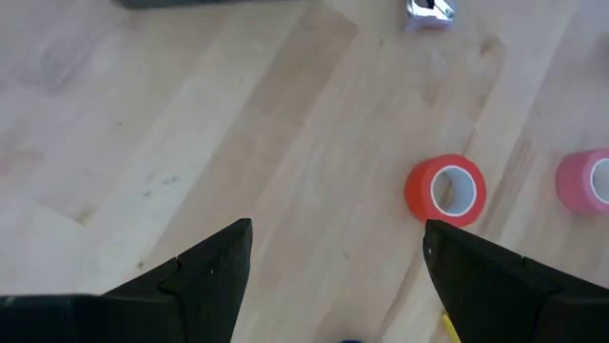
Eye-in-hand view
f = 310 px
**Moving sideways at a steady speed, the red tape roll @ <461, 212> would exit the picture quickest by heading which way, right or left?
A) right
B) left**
A

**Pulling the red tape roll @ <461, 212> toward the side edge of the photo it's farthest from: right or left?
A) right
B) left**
B

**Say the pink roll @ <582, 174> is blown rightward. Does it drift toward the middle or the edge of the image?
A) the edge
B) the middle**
A

